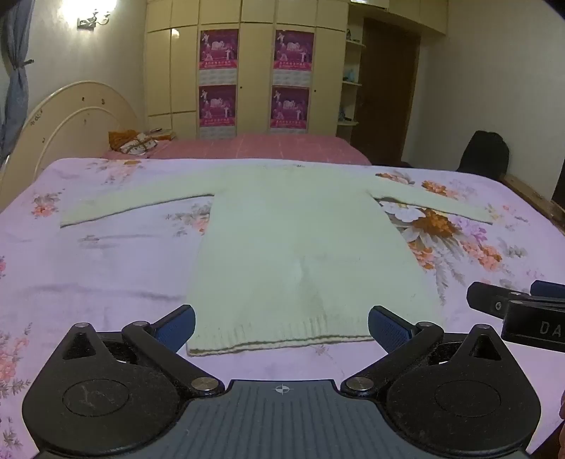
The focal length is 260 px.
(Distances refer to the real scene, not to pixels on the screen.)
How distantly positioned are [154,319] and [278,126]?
8.689ft

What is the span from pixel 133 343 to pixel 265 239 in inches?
14.14

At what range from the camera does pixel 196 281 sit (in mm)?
347

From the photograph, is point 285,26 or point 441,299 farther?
point 285,26

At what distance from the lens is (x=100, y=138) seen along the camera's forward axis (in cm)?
144.5

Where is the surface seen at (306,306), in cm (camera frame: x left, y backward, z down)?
(-3.0, -32.2, 7.7)

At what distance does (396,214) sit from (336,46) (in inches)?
98.73

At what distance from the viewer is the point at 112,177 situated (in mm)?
599

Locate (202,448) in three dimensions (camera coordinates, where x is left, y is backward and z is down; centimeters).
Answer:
(1.7, -4.1, 4.3)

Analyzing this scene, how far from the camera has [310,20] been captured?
1.904m

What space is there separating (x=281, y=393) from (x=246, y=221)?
0.428m

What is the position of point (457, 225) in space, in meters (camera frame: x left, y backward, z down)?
(-0.414, -0.525, -0.046)

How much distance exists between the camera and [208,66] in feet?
6.910

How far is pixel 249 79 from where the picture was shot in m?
2.251

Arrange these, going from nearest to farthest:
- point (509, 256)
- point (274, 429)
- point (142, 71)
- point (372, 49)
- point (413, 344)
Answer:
point (274, 429)
point (413, 344)
point (509, 256)
point (142, 71)
point (372, 49)

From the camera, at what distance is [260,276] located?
361 mm

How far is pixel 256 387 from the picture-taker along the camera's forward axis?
62mm

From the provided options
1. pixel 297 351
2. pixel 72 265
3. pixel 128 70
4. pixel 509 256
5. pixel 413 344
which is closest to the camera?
pixel 413 344

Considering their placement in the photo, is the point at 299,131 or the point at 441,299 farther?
the point at 299,131

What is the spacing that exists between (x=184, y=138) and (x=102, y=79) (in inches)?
48.43

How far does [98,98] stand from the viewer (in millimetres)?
1306

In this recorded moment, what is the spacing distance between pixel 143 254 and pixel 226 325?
0.663ft

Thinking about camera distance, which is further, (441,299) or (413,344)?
(441,299)
